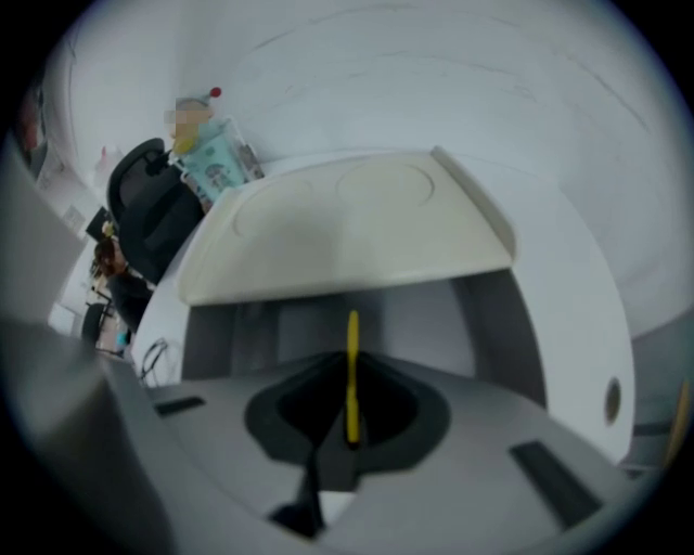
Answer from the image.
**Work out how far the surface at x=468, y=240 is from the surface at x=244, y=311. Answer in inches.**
7.9 inches.

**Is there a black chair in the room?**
Yes, there is a black chair on the left side of the view.

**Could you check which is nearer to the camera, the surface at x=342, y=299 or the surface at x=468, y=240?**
The surface at x=468, y=240.

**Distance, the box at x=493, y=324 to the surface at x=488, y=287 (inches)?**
1.2 inches.

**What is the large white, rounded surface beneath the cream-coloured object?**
It is a white tabletop.

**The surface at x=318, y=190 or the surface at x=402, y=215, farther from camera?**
The surface at x=318, y=190.

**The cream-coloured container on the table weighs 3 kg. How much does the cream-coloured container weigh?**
The cream-coloured container weighs 3 kg.

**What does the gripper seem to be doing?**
It seems to be working at a cream-topped container with an open front, perhaps to reach into it or move its cover.

